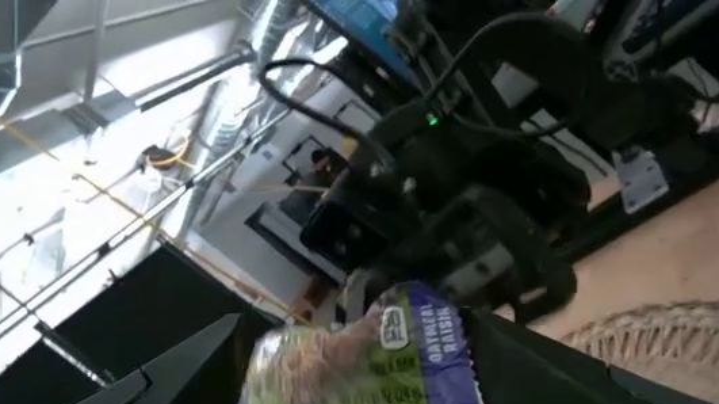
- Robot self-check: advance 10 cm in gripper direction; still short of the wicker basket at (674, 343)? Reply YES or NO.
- YES
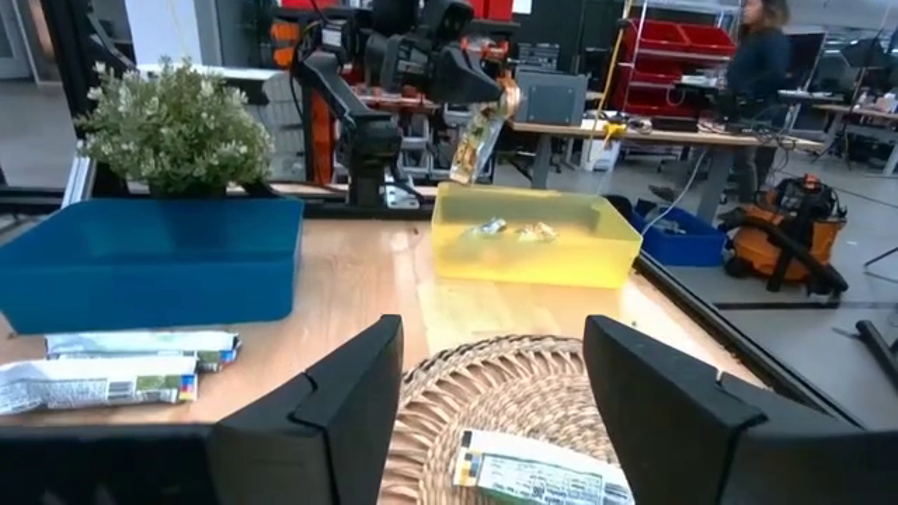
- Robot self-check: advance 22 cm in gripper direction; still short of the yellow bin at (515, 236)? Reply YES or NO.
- YES
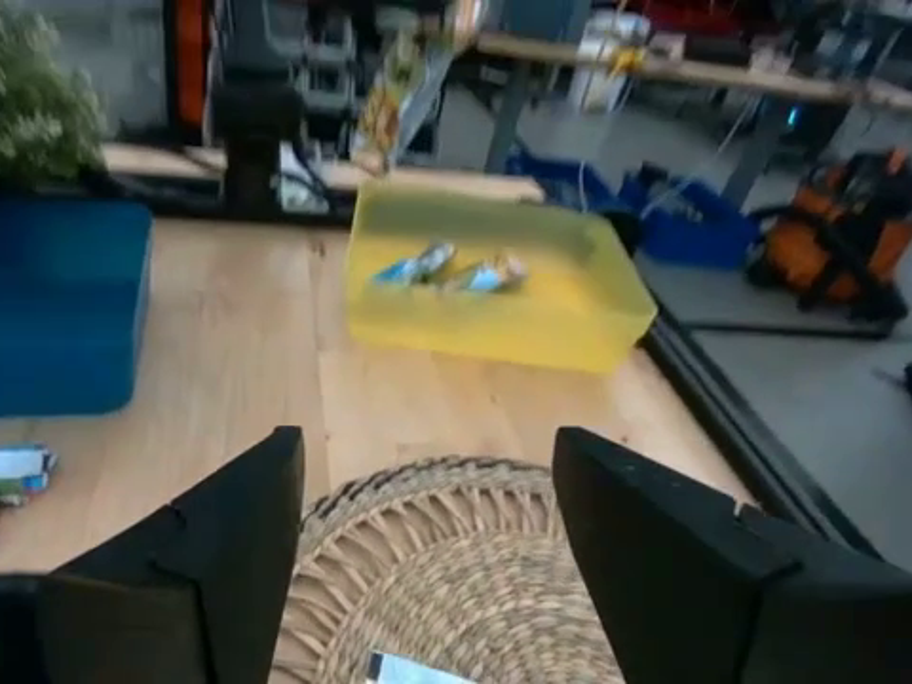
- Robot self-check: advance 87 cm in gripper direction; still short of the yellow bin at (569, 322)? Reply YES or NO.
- NO
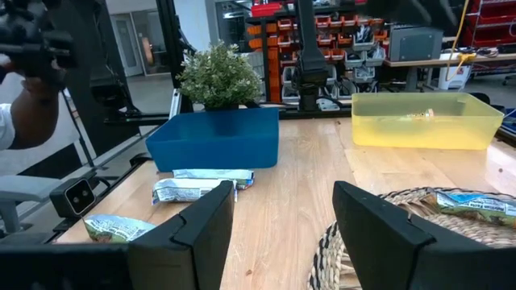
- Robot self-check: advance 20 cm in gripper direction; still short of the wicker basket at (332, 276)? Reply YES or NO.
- NO
